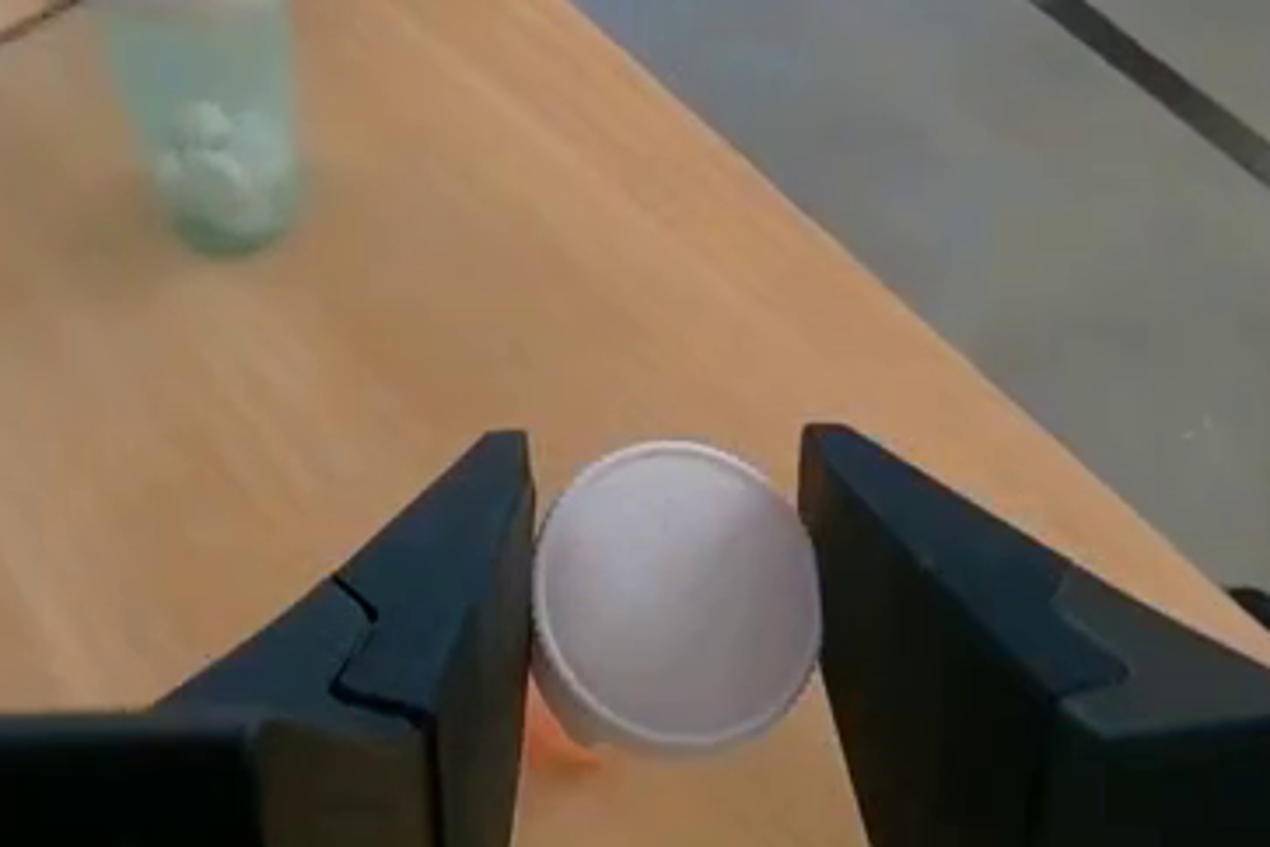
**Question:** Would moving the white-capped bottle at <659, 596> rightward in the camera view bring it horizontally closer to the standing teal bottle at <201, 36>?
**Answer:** no

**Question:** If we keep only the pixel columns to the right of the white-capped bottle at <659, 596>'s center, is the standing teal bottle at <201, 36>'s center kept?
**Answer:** no

